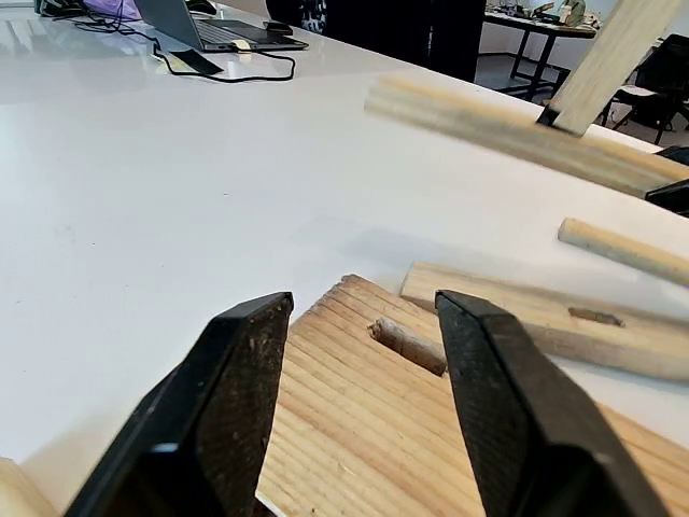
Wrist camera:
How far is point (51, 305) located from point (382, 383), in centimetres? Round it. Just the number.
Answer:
17
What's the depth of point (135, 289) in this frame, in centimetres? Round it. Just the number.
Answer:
18
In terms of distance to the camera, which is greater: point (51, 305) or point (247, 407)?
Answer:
point (51, 305)
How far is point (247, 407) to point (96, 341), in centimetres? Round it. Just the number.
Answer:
13
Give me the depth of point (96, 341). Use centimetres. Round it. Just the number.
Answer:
16
